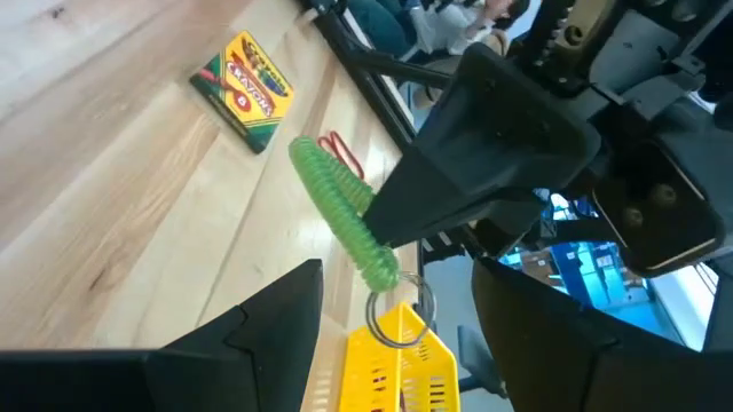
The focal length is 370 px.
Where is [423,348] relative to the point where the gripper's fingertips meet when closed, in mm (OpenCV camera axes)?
(40, 108, 230)

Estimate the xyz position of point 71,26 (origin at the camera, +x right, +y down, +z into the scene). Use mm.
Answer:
(-160, -99, 198)

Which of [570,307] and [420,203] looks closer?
[570,307]

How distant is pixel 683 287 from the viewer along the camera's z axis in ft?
14.648

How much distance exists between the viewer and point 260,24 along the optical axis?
0.373 metres

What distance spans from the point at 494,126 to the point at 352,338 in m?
0.229

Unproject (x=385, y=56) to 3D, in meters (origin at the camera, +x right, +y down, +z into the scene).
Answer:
(0.024, -0.225, 0.544)

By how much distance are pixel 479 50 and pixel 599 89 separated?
0.044 meters

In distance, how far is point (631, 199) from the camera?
15.1 cm

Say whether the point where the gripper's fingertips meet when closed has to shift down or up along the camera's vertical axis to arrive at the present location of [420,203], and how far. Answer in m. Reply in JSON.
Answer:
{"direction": "up", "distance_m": 0.021}

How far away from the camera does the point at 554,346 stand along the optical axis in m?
0.068

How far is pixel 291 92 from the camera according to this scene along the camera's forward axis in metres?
0.360

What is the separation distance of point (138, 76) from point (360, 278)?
9.78 inches

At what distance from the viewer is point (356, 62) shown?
0.538 meters

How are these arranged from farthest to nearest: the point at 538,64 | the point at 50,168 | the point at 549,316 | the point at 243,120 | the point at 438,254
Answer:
1. the point at 438,254
2. the point at 243,120
3. the point at 50,168
4. the point at 538,64
5. the point at 549,316

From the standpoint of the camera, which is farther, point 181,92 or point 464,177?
point 181,92

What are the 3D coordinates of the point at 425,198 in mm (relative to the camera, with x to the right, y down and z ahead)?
(20, -4, 133)

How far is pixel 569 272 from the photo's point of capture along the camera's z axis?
5.304 m

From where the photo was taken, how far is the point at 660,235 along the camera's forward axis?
0.465 feet

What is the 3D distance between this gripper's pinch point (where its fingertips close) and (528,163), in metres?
0.062

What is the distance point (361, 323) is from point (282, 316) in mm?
287

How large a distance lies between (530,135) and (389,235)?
0.201 ft

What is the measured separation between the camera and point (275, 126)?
1.034 feet

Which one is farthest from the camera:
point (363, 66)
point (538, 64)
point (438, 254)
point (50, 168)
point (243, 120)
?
point (438, 254)

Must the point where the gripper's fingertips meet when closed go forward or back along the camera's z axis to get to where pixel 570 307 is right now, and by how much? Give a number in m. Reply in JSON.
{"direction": "back", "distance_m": 0.036}

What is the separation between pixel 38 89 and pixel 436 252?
69.9 cm

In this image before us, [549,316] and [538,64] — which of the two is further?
[538,64]
